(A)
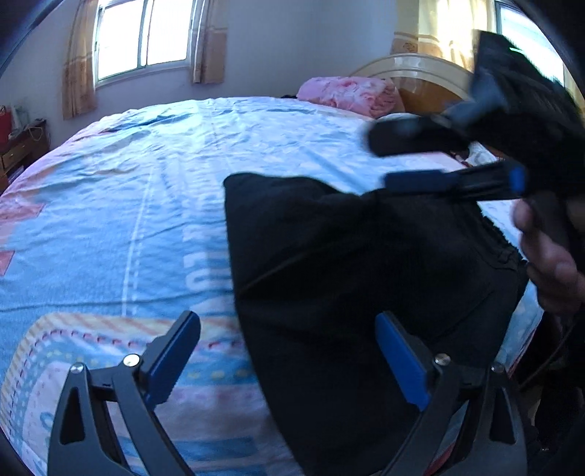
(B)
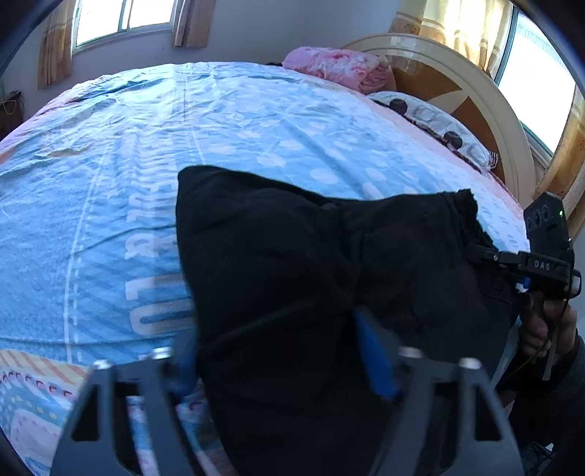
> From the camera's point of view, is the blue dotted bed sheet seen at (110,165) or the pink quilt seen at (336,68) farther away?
pink quilt
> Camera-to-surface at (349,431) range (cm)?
7.2
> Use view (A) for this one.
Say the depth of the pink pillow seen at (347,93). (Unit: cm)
99.5
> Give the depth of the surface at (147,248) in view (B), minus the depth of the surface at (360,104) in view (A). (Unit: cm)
-83.8
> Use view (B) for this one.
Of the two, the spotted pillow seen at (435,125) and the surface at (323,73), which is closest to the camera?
spotted pillow seen at (435,125)
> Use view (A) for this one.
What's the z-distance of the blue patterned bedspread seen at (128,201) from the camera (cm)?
21.6
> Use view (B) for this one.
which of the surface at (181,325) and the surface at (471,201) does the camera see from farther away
surface at (471,201)
